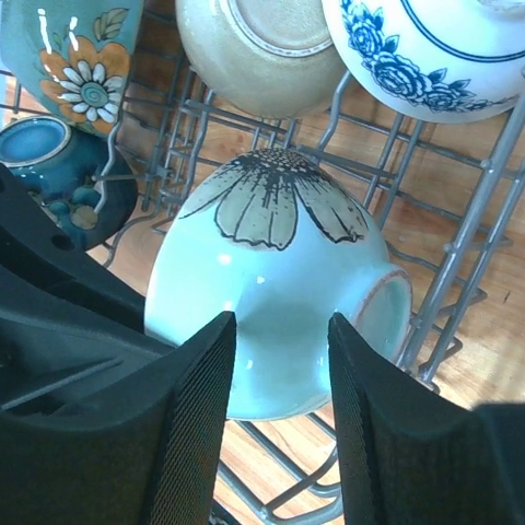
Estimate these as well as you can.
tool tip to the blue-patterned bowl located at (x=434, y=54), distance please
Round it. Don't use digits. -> Eleven centimetres.
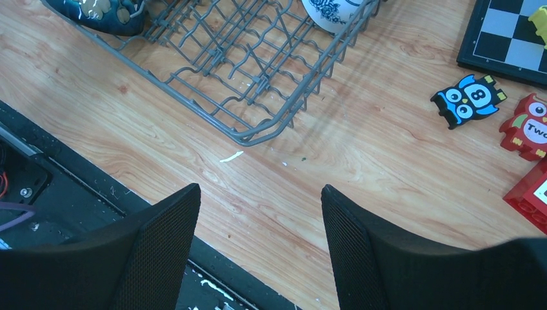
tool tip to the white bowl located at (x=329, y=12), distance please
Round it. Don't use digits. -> Twenty-eight centimetres.
